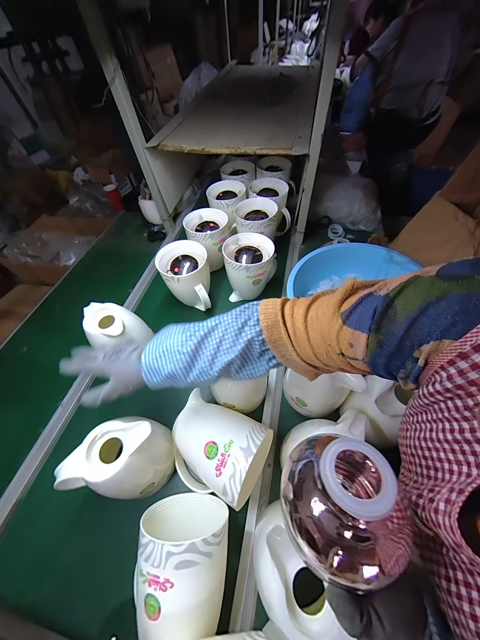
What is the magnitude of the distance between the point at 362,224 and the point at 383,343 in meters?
0.916

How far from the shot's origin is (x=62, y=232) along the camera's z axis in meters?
1.407

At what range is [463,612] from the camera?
20.3 cm

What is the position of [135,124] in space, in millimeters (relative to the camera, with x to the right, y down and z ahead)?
(-334, -626, 702)

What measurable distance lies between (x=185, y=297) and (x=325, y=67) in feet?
2.183

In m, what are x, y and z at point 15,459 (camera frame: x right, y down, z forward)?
(-0.639, 0.397, 0.645)

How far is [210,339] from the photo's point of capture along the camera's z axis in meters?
0.335

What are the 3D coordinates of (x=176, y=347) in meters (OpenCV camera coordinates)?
(-0.096, 0.041, 0.338)

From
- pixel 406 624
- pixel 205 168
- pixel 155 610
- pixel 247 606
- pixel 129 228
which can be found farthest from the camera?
pixel 205 168

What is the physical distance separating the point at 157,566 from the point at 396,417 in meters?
0.441

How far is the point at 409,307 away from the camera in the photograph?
0.204m

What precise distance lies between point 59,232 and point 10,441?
4.156 feet

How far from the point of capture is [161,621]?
0.311 metres

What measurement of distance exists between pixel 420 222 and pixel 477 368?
0.625m

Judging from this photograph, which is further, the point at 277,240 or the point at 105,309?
the point at 277,240

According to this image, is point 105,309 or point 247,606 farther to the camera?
point 105,309

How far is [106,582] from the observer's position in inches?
18.04

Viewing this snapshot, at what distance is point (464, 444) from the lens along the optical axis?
0.206 m

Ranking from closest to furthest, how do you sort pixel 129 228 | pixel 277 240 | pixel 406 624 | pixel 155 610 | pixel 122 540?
pixel 406 624 < pixel 155 610 < pixel 122 540 < pixel 277 240 < pixel 129 228

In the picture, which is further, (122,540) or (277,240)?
(277,240)

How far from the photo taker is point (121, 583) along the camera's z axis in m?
0.454

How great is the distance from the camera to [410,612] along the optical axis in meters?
0.223

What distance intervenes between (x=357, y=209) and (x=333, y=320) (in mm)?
881
